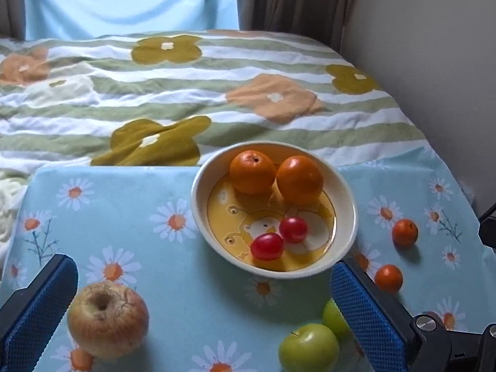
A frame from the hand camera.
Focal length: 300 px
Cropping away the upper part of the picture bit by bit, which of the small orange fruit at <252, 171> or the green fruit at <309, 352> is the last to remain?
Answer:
the green fruit
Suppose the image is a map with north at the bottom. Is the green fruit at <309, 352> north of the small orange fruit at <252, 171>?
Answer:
yes
